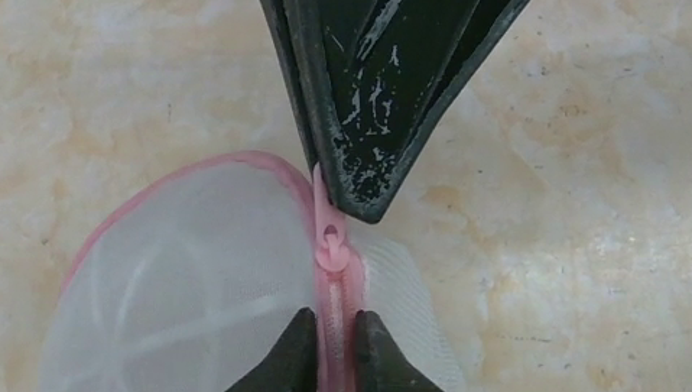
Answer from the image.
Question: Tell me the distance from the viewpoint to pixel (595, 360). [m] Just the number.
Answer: 0.276

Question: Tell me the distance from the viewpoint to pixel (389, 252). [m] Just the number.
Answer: 0.312

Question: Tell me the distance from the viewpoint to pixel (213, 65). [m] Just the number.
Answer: 0.375

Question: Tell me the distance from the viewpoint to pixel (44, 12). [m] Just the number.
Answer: 0.414

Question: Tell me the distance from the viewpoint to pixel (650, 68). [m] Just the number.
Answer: 0.328

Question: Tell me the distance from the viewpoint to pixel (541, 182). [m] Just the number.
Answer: 0.313

